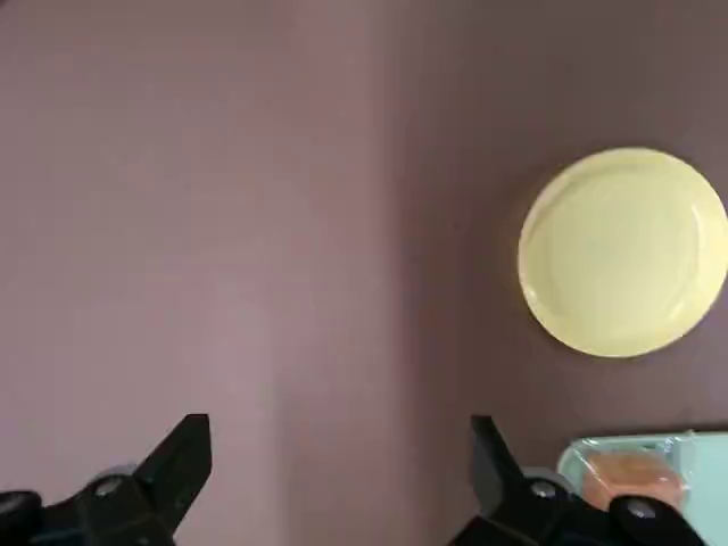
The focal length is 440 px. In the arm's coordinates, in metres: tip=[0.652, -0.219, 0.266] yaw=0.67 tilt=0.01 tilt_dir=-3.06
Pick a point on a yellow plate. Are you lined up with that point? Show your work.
Yellow plate: at (622, 247)
Where the gripper would land: (364, 298)
Offset right in the image ≈ 0.239 m
Offset up in the image ≈ 0.048 m
Image right, in the arm's axes = (cos(yaw), sin(yaw)) = (cos(0.67), sin(0.67)) = (0.784, 0.621)
Image up, in the arm's axes = (-sin(yaw), cos(yaw)) = (-0.621, 0.784)
Move = offset right × image right + offset up × image up = 0.239 × (0.784, 0.621) + 0.048 × (-0.621, 0.784) = (0.158, 0.186) m
New position = tip + move = (0.652, -0.219) + (0.158, 0.186) = (0.810, -0.033) m
Length of the move = √(0.158² + 0.186²) = 0.244 m
Lined up (within 0.02 m)? 0.244 ≥ 0.02, so no
